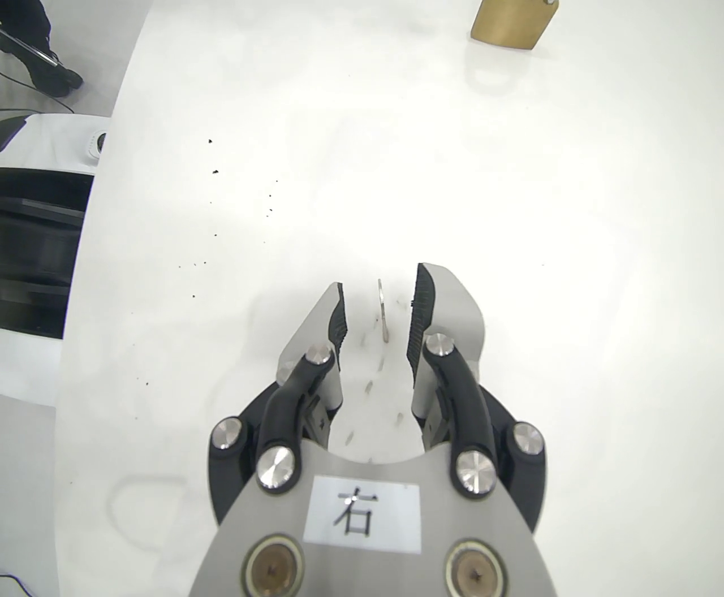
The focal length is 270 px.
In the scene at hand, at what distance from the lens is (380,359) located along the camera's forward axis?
147 millimetres

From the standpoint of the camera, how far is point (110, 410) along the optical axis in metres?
0.151

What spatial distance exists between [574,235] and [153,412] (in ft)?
0.860

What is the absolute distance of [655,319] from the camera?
14.6 cm

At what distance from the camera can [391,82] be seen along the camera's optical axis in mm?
162

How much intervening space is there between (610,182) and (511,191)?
0.203ft

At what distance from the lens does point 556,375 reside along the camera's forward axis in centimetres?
14.4

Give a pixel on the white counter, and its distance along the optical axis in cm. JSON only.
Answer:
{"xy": [509, 198], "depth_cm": 15.3}

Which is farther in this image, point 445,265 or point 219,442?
point 445,265

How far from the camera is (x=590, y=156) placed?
155 mm

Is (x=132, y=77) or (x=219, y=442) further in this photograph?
(x=132, y=77)

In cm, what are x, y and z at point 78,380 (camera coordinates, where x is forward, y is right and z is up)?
(15.4, -17.6, -5.5)

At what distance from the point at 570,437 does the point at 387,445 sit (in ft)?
0.326

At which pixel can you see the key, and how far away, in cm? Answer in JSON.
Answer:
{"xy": [383, 316], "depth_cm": 14.9}

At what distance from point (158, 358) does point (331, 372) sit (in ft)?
0.430

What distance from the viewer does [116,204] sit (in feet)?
0.532

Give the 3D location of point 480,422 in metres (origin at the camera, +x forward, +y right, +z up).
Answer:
(0.065, 0.028, -0.032)

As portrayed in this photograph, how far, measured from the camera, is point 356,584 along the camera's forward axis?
0.137ft
